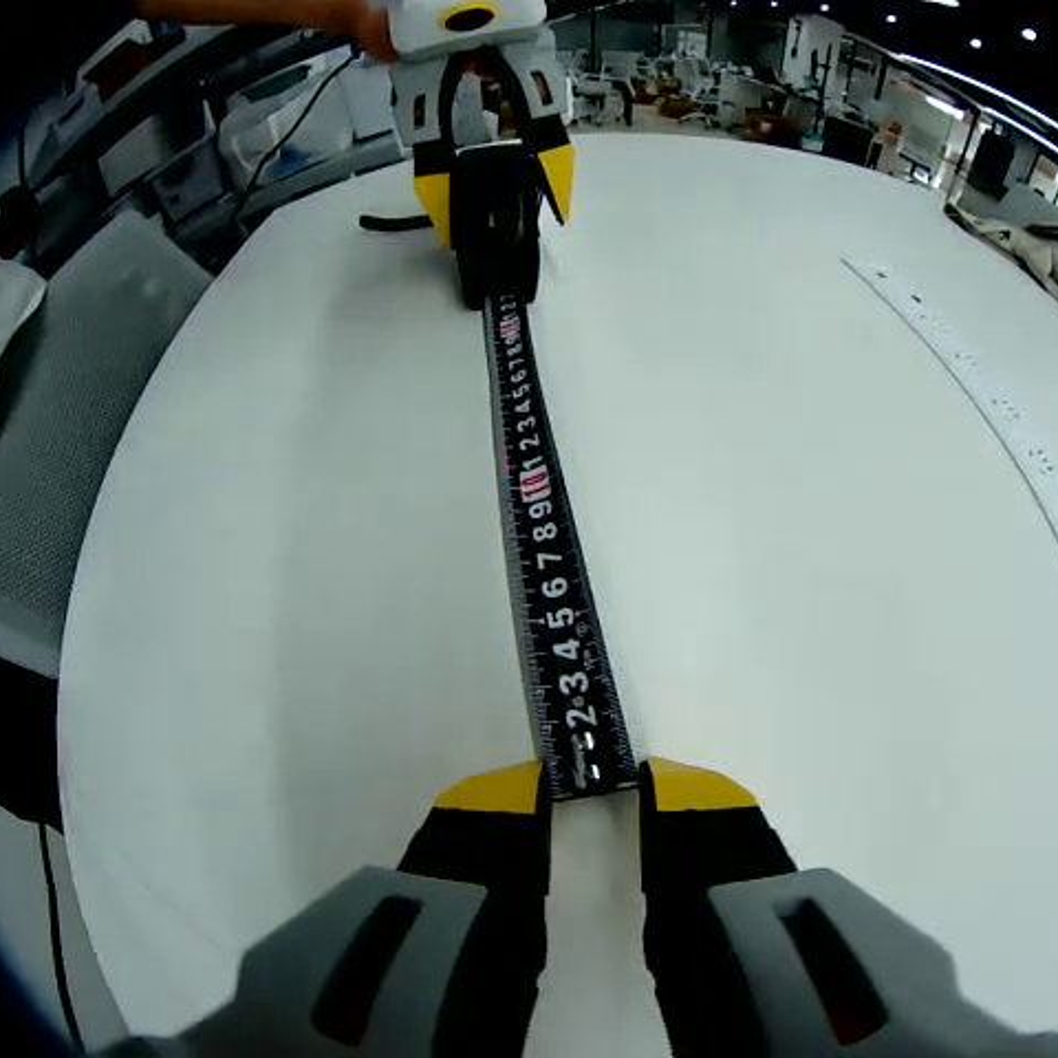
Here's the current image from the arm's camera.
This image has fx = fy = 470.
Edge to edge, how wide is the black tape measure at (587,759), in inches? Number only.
0.9

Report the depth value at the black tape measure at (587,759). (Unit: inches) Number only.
4.4

